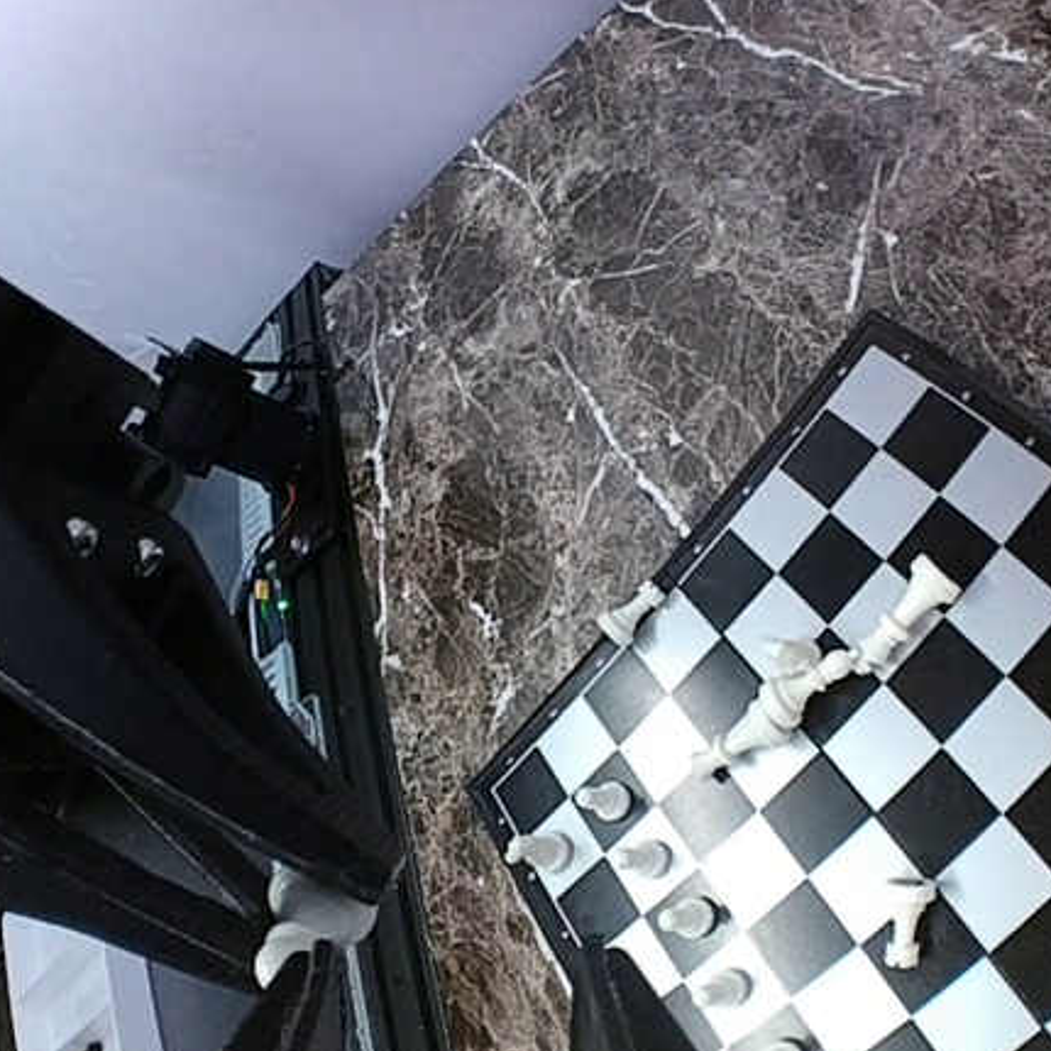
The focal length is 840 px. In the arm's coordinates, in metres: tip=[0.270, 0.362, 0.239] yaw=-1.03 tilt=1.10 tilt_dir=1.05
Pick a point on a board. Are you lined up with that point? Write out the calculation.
Board: pixel (1049, 756)
Spot straight below the gripper: (896, 922)
Offset right in the image: about 0.056 m
Offset up in the image: about 0.043 m
Image right, in the arm's axes = (cos(yaw), sin(yaw)) = (cos(-1.03), sin(-1.03)) = (0.515, -0.857)
Image up, in the arm's axes = (-sin(yaw), cos(yaw)) = (0.857, 0.515)
Move = offset right * image right + offset up * image up = 0.056 * (0.515, -0.857) + 0.043 * (0.857, 0.515) = (0.066, -0.026) m
Target = tip + move = (0.270, 0.362) + (0.066, -0.026) = (0.336, 0.336) m
Distance to move = sqrt(0.066^2 + (-0.026)^2) = 0.071 m
Lined up (within 0.02 m)? 0.071 >= 0.02, so no
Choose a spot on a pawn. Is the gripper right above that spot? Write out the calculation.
Pawn: pixel (609, 802)
Spot straight below the gripper: (896, 922)
Offset right in the image: about -0.112 m
Offset up in the image: about 0.058 m
Image right, in the arm's axes = (cos(yaw), sin(yaw)) = (cos(-1.03), sin(-1.03)) = (0.515, -0.857)
Image up, in the arm's axes = (-sin(yaw), cos(yaw)) = (0.857, 0.515)
Move = offset right * image right + offset up * image up = -0.112 * (0.515, -0.857) + 0.058 * (0.857, 0.515) = (-0.008, 0.126) m
Target = tip + move = (0.270, 0.362) + (-0.008, 0.126) = (0.262, 0.488) m
Distance to move = sqrt((-0.008)^2 + 0.126^2) = 0.126 m
Lined up (within 0.02 m)? 0.126 >= 0.02, so no
